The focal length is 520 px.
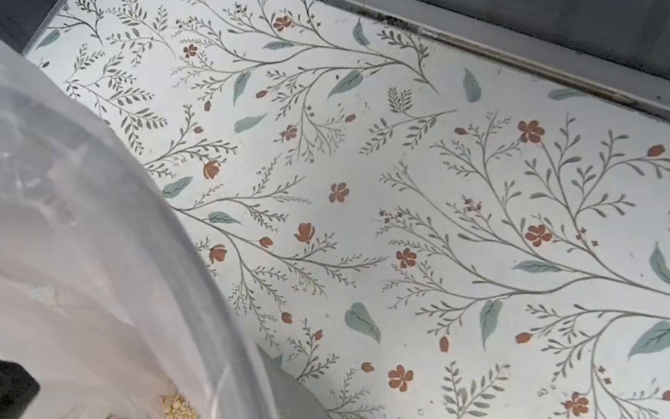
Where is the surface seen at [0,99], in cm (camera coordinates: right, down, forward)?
(-7.4, -2.2, 11.1)

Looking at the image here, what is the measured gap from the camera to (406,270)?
1.241ft

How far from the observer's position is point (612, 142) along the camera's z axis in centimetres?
38.5

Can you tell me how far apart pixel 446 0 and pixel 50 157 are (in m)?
0.422

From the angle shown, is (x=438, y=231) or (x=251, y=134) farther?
(x=251, y=134)

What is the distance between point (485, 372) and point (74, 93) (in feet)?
1.504

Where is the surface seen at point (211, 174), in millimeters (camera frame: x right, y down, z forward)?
(-110, -27, 448)

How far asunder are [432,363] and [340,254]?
101mm

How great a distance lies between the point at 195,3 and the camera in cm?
53.0

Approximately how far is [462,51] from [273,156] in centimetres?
17.2

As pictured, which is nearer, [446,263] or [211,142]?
[446,263]

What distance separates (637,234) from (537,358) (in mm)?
102

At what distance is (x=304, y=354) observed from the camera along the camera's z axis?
0.369 metres

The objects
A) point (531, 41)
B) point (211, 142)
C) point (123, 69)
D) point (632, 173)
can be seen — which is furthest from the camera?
point (123, 69)

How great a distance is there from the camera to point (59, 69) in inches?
21.23

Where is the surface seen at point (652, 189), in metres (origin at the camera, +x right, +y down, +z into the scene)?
(0.211, -0.010, 0.366)

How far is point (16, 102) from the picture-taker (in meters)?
0.110

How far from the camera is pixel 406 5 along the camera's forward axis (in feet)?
1.556

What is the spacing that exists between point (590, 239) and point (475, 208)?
77 millimetres

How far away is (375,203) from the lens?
40.5cm

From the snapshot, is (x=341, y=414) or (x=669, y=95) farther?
(x=669, y=95)

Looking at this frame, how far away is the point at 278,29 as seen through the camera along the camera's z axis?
0.493 metres

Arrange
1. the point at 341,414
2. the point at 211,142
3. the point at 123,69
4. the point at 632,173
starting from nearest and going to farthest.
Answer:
the point at 341,414, the point at 632,173, the point at 211,142, the point at 123,69
